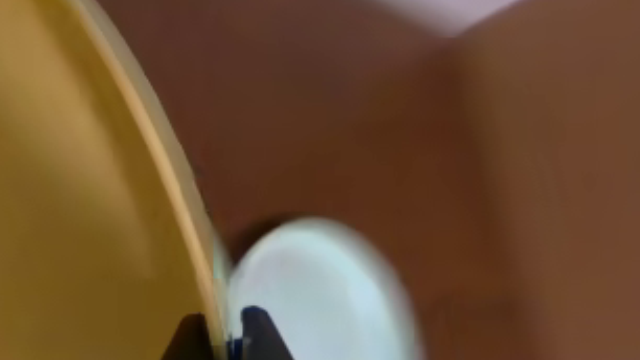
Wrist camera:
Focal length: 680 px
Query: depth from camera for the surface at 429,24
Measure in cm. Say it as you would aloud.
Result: Eighty-four centimetres.
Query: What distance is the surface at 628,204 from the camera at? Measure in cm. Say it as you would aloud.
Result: Seventy centimetres.
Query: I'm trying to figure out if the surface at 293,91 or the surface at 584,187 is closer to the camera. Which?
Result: The surface at 293,91.
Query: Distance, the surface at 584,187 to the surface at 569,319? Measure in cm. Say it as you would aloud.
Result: Thirteen centimetres.
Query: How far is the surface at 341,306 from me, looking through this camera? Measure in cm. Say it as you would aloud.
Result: Fifty-five centimetres.
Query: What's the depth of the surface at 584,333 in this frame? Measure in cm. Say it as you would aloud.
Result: Seventy-one centimetres.
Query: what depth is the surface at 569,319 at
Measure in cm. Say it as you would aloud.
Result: Seventy-two centimetres.
